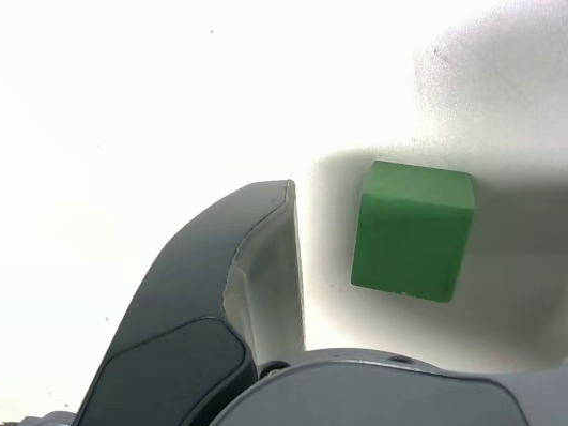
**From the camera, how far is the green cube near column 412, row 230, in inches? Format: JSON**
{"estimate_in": 6}

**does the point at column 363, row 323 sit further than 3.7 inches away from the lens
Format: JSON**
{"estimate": true}

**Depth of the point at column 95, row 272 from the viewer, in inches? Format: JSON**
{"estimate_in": 11}

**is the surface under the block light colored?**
yes, it's whitish

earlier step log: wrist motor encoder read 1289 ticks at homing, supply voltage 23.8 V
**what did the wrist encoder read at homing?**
1289 ticks

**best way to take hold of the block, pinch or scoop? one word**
pinch

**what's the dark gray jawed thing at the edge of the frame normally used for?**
gripping and picking up objects

